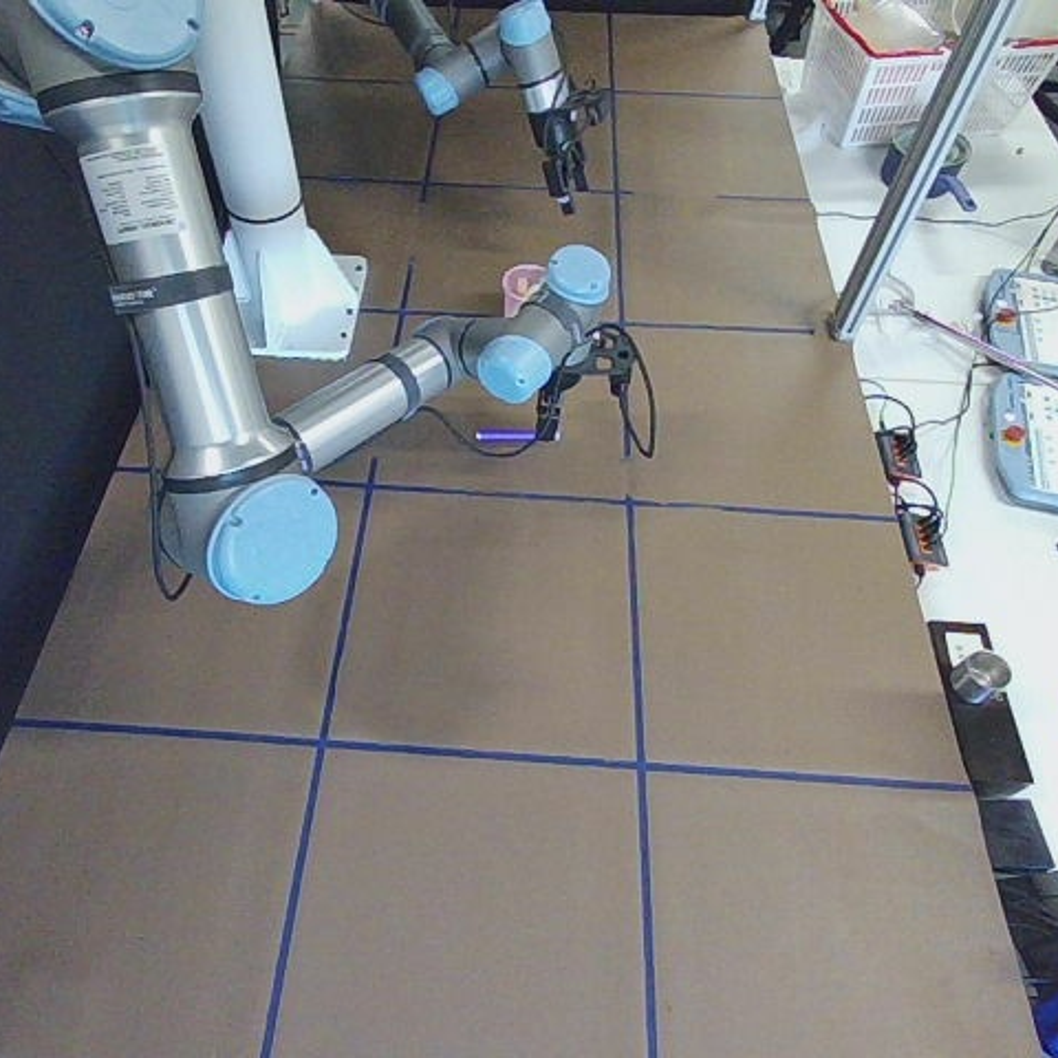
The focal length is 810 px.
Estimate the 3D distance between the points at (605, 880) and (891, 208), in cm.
105.4
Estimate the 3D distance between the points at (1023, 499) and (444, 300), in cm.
104.9
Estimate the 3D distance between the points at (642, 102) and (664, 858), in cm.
167.1
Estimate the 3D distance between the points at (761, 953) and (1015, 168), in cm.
194.3
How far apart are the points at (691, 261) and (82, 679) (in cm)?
127.0
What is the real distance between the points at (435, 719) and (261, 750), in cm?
22.1
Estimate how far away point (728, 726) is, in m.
1.037
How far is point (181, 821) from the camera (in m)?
0.969
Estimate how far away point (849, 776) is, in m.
1.001
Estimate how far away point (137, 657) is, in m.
1.089
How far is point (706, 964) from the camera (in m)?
0.884
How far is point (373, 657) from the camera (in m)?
1.090
